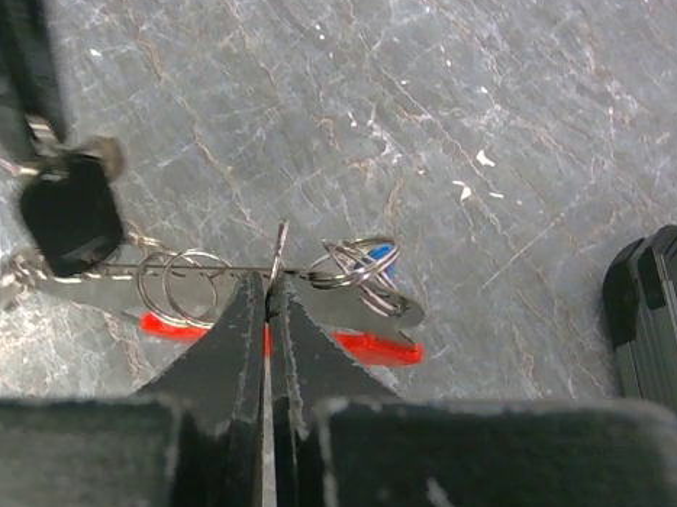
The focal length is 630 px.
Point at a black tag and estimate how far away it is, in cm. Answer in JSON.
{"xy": [67, 202], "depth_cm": 13.6}
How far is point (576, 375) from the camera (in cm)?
31.0
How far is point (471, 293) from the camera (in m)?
0.321
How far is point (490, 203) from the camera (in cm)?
34.2
